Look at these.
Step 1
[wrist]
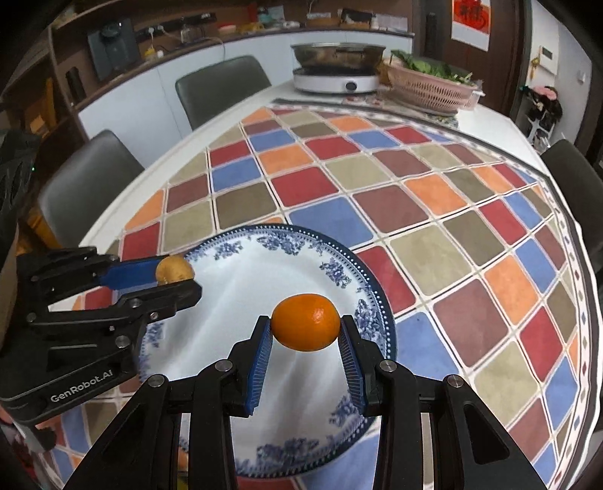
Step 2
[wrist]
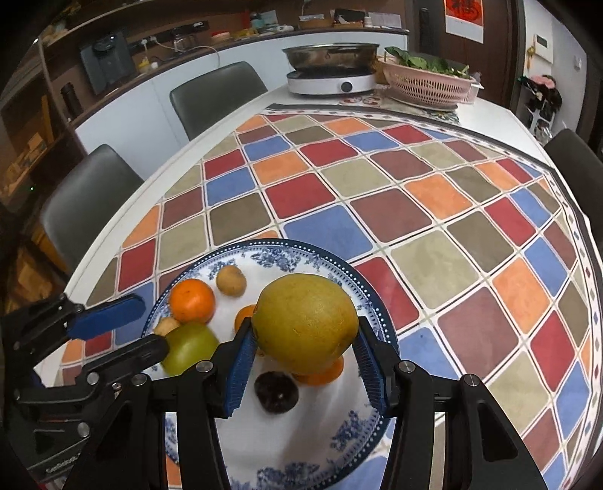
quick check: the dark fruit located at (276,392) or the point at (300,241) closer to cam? The dark fruit located at (276,392)
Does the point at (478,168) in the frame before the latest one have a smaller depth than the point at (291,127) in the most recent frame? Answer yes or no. Yes
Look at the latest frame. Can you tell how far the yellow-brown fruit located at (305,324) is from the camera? ~9.1 cm
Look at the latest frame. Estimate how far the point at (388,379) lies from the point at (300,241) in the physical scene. ~16.7 cm
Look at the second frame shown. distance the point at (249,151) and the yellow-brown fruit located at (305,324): ~34.5 cm
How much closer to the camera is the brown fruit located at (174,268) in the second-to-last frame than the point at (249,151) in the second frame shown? 22.2 cm
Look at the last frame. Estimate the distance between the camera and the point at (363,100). ~45.1 cm
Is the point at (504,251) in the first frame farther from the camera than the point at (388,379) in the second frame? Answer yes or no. Yes
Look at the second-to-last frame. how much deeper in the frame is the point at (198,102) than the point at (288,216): ~30.4 cm
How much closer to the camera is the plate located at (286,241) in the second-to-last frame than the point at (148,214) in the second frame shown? 8.8 cm
